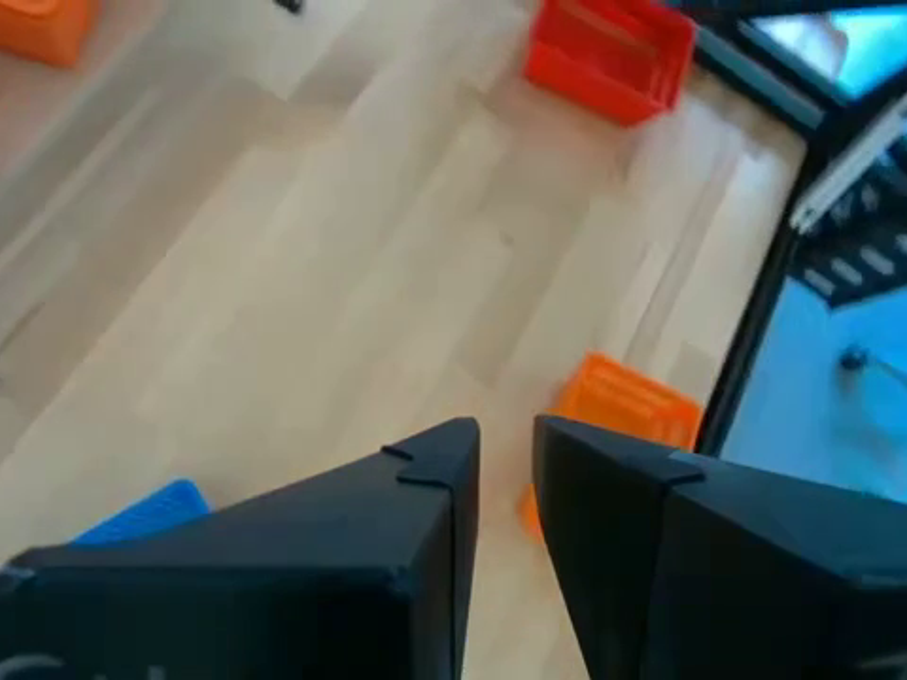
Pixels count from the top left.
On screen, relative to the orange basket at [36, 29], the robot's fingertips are lower.
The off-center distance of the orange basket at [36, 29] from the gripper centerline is 8.3 inches to the left.
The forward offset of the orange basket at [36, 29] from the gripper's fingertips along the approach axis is 9.3 inches.
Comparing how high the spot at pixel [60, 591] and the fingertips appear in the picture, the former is lower.
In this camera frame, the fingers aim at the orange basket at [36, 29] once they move up.
